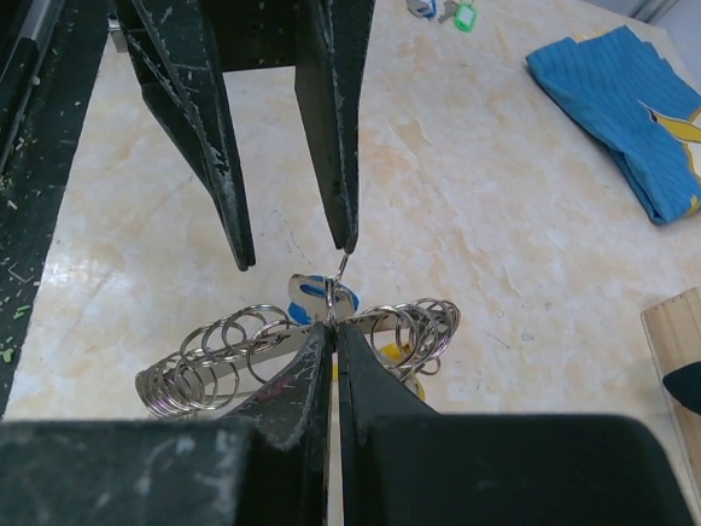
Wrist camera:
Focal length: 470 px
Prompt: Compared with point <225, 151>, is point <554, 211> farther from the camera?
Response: yes

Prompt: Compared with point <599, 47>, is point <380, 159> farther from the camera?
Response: no

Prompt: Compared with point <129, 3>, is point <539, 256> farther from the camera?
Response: yes

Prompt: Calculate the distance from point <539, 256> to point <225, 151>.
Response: 32.0 cm

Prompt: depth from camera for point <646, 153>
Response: 46.5 cm

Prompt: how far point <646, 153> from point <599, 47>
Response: 15.1 cm

